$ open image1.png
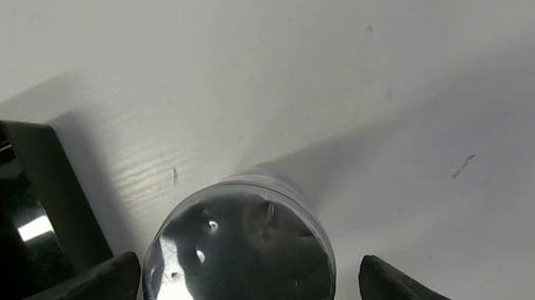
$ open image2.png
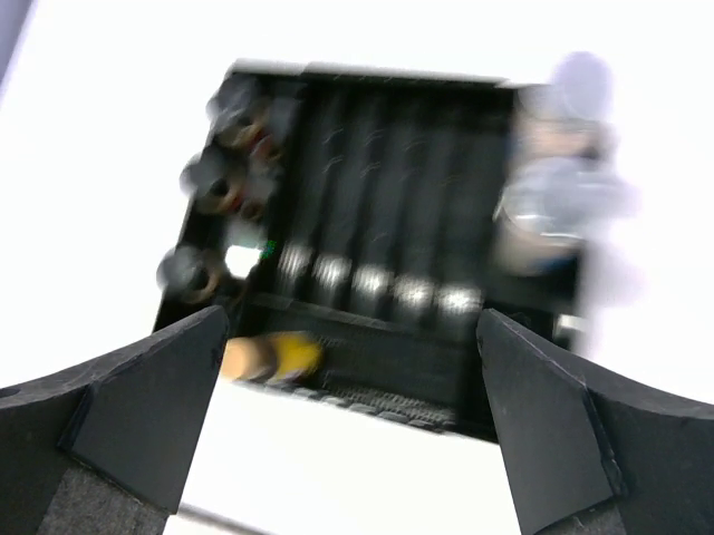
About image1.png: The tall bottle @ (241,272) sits 3.1 cm from the gripper's fingertips.
